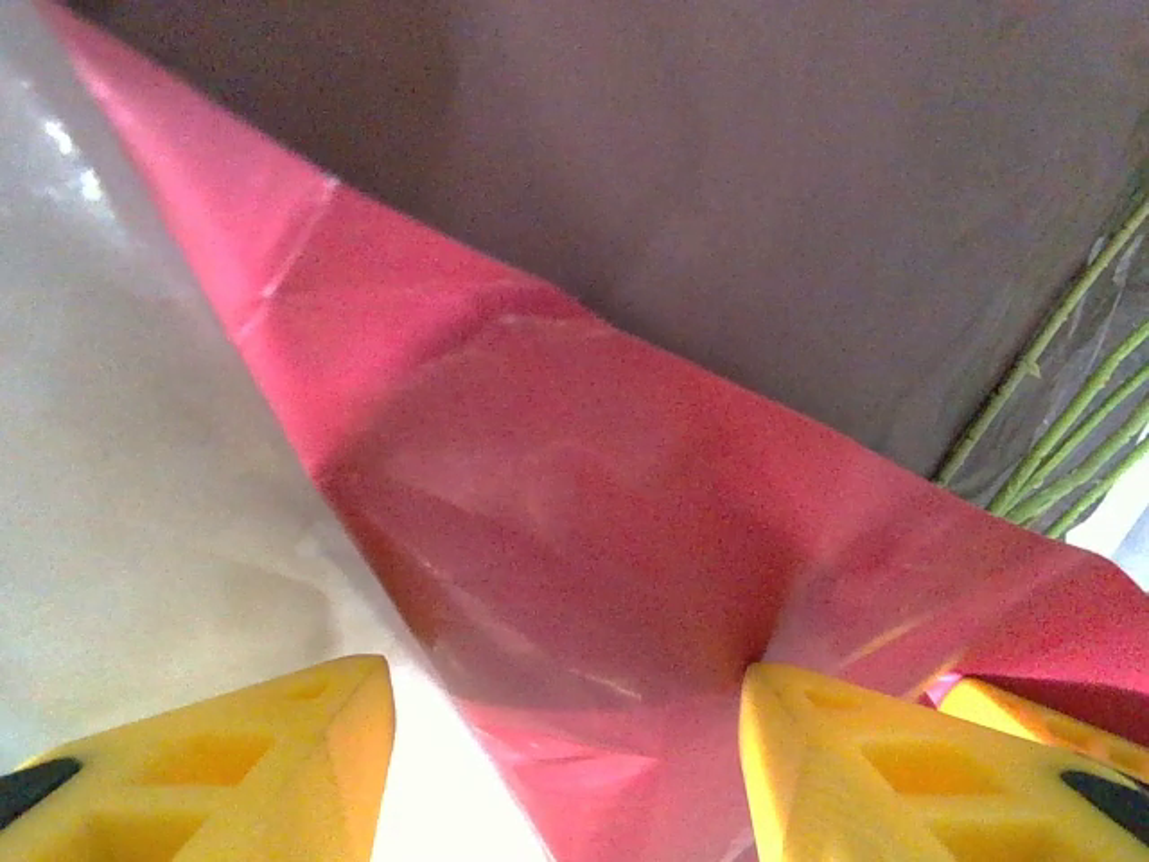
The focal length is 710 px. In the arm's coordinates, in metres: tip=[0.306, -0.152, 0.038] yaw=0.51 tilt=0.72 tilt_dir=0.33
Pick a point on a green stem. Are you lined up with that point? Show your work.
Green stem: at (1027, 360)
Spot straight below the gripper: (458, 586)
Gap right in the image ≈ 0.228 m
Gap up in the image ≈ -0.031 m (measured in the arm's xy plane; from this camera angle, the point appears above the landing spot)
Image right, in the arm's axes = (cos(yaw), sin(yaw)) = (cos(0.51), sin(0.51)) = (0.873, 0.488)
Image up, in the arm's axes = (-sin(yaw), cos(yaw)) = (-0.488, 0.873)
Move = gap right × image right + gap up × image up = 0.228 × (0.873, 0.488) + (-0.031) × (-0.488, 0.873) = (0.214, 0.084) m
New position = tip + move = (0.306, -0.152) + (0.214, 0.084) = (0.520, -0.068) m
Length of the move = √(0.214² + 0.084²) = 0.230 m
Lined up (within 0.02 m)? 0.230 ≥ 0.02, so no
